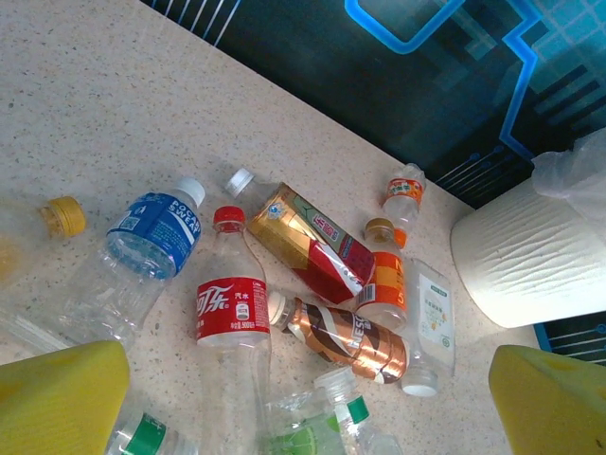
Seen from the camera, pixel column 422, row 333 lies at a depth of 17.0 inches.
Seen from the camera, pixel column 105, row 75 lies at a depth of 15.5 inches.
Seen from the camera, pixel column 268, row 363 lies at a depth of 11.8 inches.
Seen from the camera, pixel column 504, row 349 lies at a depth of 3.4 inches.
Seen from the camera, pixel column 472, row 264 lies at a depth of 24.4 inches.
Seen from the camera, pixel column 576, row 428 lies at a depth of 2.5 inches.
